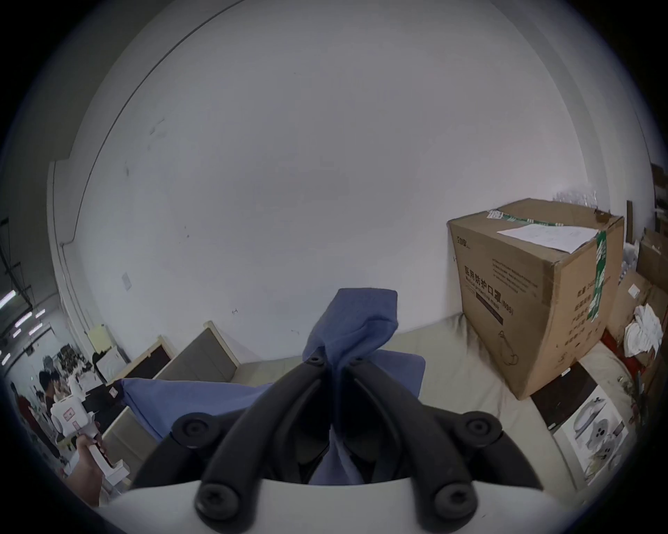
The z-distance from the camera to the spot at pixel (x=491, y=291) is 0.55 m.
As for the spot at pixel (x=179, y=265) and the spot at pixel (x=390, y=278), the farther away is the spot at pixel (x=179, y=265).
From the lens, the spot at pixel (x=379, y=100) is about 0.66 m away.
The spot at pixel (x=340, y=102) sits 0.68 m from the camera.
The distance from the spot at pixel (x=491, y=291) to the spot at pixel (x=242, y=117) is 1.34 m.
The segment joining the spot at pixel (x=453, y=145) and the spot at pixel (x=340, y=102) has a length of 0.54 m.
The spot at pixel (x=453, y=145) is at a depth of 0.67 m.
